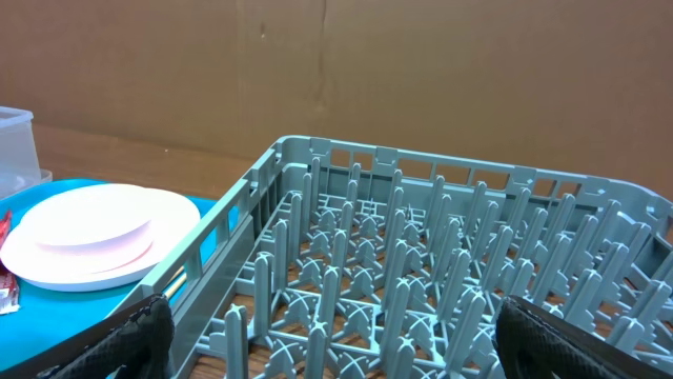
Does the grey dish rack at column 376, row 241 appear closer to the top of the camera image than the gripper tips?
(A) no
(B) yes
B
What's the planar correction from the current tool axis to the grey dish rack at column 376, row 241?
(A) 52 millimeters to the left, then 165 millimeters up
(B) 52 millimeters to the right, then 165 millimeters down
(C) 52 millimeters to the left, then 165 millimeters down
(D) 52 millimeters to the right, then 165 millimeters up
B
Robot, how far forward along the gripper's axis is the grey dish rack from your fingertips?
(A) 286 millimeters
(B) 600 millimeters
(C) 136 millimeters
A
